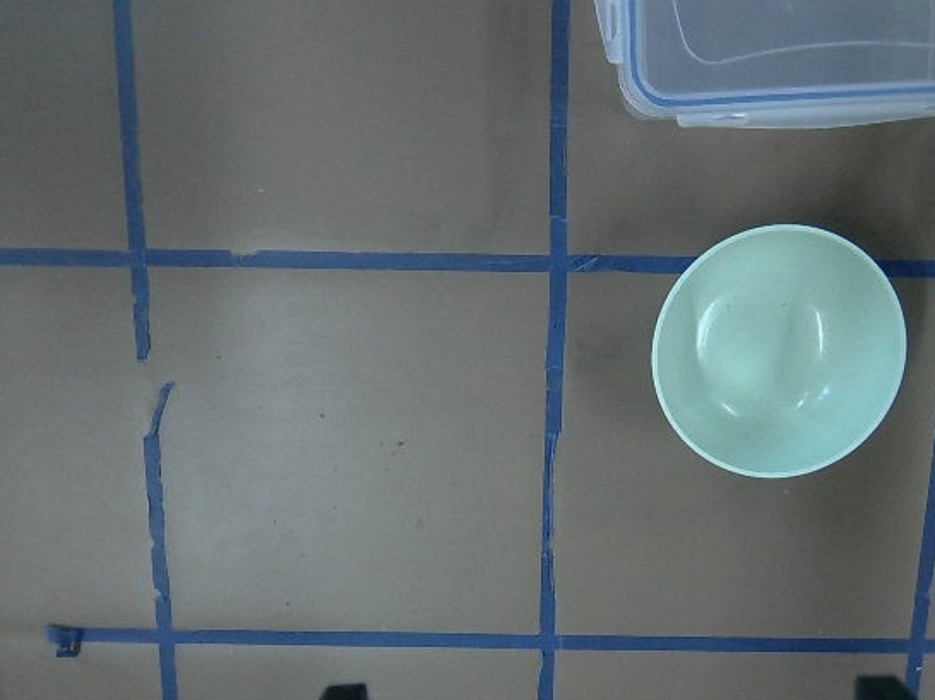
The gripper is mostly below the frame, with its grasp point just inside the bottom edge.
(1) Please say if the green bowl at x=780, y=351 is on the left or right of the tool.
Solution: Right.
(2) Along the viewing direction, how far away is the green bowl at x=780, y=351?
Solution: 47.3 centimetres.
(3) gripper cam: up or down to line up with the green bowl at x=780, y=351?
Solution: Up.
